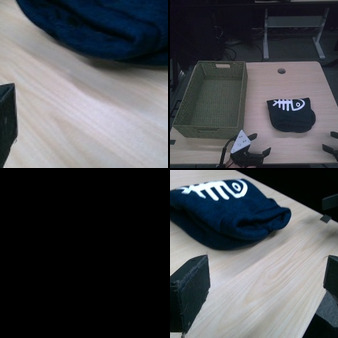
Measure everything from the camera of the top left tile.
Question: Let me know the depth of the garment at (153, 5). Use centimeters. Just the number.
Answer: 19.5

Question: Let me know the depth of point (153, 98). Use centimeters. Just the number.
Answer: 17.8

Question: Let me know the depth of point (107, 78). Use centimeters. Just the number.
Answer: 20.2

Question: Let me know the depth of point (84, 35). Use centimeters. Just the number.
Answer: 20.4

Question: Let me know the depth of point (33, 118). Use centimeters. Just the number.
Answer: 19.1

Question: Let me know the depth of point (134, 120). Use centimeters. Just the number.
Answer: 16.9

